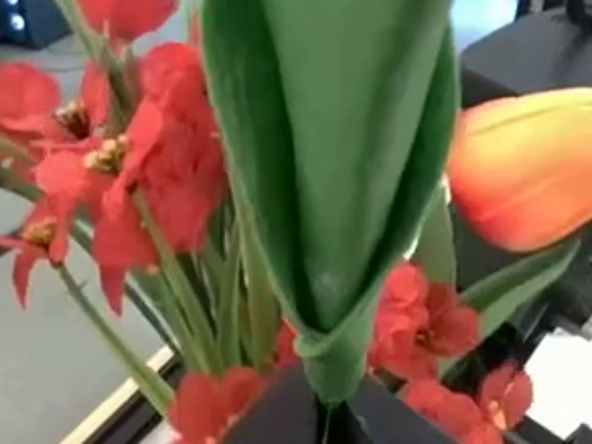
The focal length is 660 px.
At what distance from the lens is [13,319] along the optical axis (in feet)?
5.570

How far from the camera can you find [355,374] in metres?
0.088

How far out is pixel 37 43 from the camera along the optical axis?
10.501 ft

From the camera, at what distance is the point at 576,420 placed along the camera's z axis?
451mm

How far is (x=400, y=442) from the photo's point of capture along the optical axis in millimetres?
75

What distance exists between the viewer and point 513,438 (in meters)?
0.246

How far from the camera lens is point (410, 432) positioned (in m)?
0.078

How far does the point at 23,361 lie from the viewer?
157.4 cm

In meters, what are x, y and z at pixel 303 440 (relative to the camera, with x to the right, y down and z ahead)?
(0.001, 0.026, 0.075)

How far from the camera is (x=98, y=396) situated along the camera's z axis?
1.483 metres
